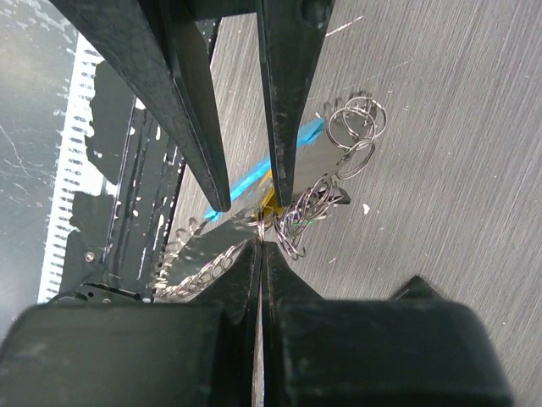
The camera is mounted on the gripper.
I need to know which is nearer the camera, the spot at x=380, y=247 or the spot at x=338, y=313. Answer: The spot at x=338, y=313, it seems.
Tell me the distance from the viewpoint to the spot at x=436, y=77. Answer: Roughly 32 cm.
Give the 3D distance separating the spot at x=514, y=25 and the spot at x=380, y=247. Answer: Roughly 24 cm.
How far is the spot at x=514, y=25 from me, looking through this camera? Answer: The spot at x=514, y=25 sits about 30 cm away.
